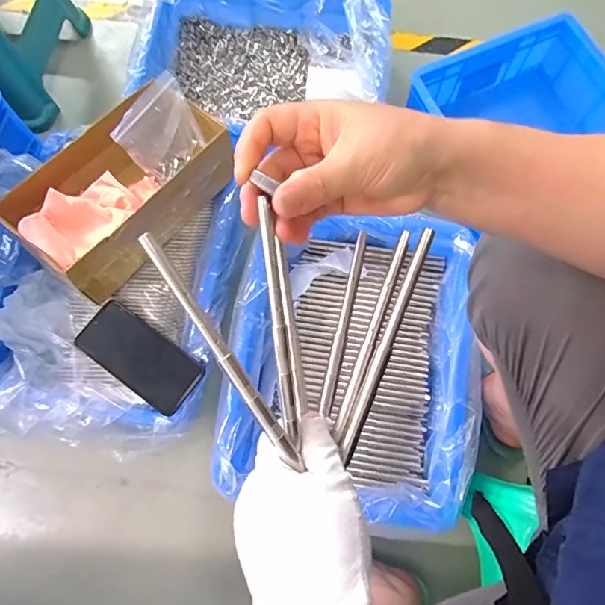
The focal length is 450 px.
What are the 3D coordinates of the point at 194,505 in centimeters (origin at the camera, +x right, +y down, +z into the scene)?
(-16.0, 30.1, 66.3)

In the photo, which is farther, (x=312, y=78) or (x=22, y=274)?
(x=312, y=78)

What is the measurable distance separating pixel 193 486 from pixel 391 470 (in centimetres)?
29.3

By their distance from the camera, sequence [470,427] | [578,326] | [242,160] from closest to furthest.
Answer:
[242,160] → [578,326] → [470,427]

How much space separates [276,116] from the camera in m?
0.24

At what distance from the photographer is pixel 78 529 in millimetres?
664

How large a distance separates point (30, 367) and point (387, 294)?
0.50 meters

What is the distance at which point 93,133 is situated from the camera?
59.8cm

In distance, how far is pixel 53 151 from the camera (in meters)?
0.69

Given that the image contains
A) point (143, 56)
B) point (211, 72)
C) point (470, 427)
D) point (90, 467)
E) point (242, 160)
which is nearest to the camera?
point (242, 160)

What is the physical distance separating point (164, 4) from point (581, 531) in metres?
0.93

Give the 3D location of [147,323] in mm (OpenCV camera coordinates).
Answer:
(-208, 28, 598)

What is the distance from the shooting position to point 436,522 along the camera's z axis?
1.729 feet

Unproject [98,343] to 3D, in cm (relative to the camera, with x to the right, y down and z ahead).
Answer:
(-26.7, 5.4, 58.5)

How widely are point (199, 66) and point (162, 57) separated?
0.273 ft

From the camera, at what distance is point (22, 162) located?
0.56 meters

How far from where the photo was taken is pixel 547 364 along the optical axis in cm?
36.9

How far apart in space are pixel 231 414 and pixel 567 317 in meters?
0.38

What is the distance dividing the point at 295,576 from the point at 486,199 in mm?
233

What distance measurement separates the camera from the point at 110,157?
0.61 metres

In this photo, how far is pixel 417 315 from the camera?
2.248 ft

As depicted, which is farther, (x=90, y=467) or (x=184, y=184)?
(x=90, y=467)
